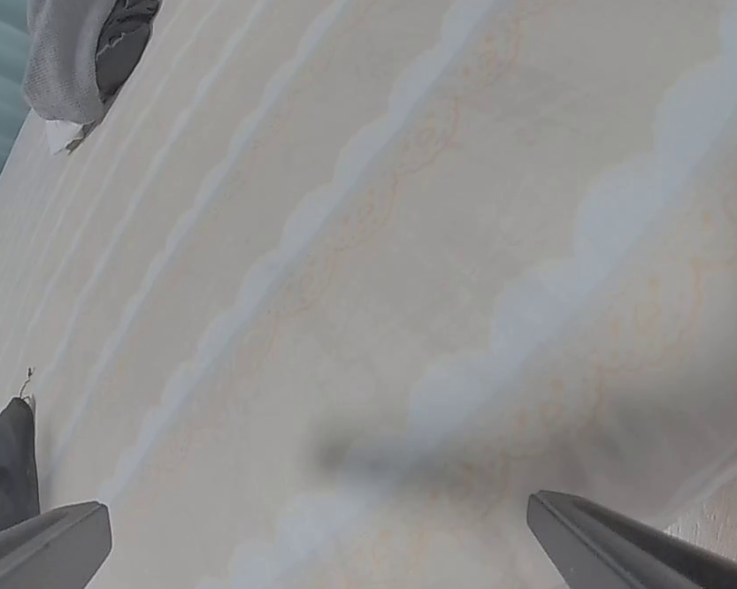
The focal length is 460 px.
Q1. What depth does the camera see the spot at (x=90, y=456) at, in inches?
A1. 8.6 in.

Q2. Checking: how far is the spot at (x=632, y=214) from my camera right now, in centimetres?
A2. 9.3 cm.

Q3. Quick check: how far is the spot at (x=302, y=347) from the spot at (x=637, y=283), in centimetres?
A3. 9.3 cm.

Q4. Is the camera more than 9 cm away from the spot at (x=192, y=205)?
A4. Yes.

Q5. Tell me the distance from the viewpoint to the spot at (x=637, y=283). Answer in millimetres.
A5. 91 mm.

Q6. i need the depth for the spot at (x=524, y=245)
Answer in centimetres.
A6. 10.6 cm.

